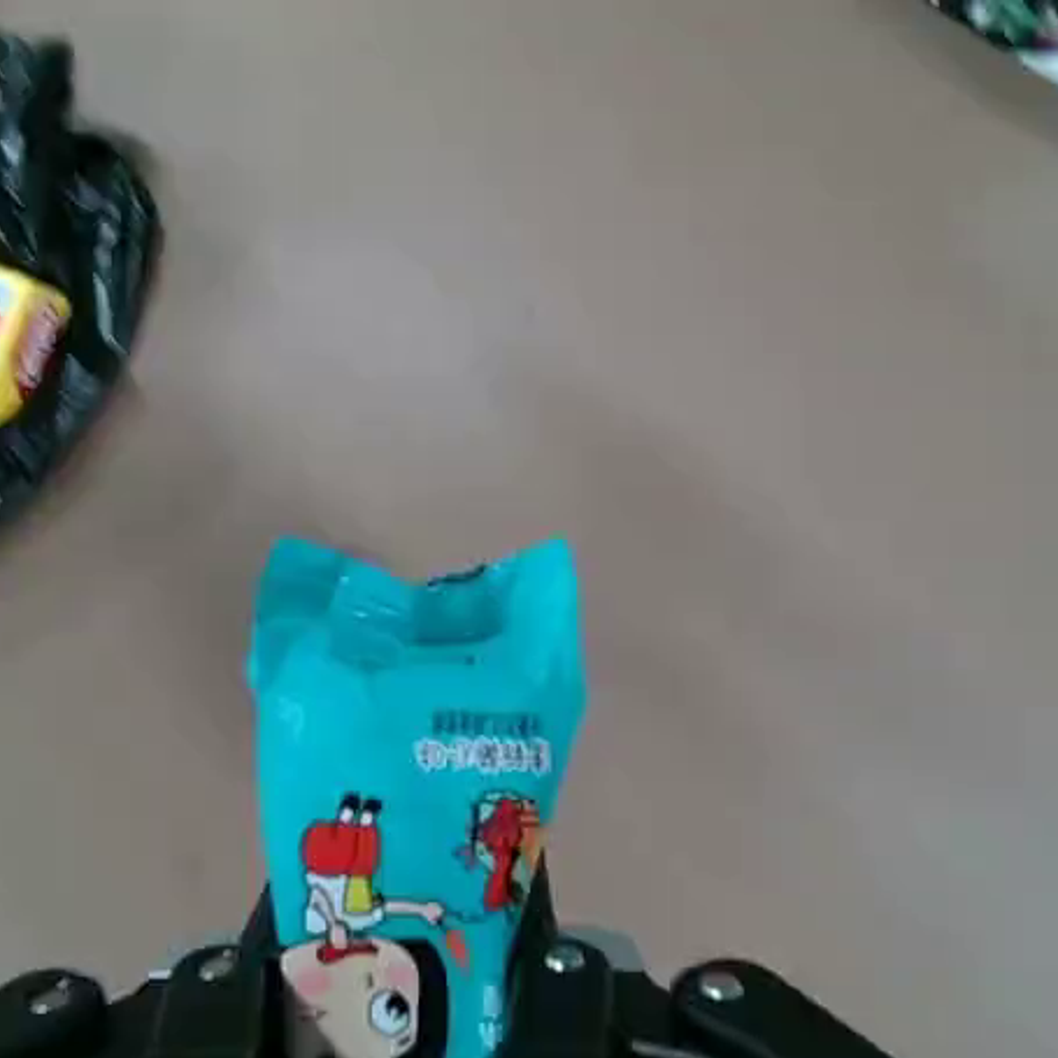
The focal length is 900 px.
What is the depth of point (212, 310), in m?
0.618
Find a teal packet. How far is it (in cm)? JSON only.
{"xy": [422, 708], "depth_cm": 12.0}
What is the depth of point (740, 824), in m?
0.480
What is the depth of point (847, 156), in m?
0.536
